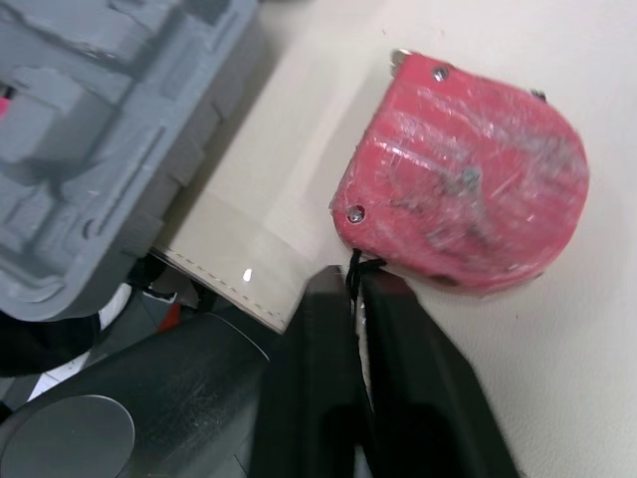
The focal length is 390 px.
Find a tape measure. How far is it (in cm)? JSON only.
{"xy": [469, 188], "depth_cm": 9.3}
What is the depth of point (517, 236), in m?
0.090
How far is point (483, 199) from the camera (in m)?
0.092
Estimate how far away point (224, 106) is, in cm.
11.7
